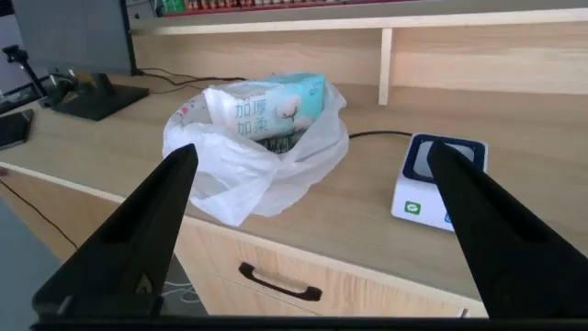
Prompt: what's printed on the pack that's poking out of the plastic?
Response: it has chinese characters and a picture of white cotton on a white and teal background.

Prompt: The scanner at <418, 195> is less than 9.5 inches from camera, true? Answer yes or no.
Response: No

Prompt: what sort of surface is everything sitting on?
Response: it's a light wood-look counter with a drawer in its front.

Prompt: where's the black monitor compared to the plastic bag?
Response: to the left of it, further back

